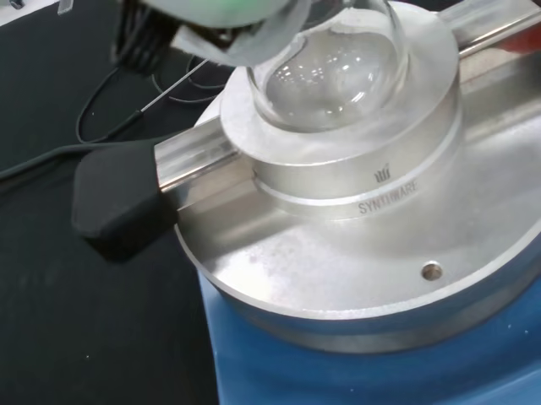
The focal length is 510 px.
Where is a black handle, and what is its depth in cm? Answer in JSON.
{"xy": [122, 211], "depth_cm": 16.8}
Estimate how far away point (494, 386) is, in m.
0.149
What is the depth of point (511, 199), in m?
0.149
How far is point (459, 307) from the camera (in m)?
0.150
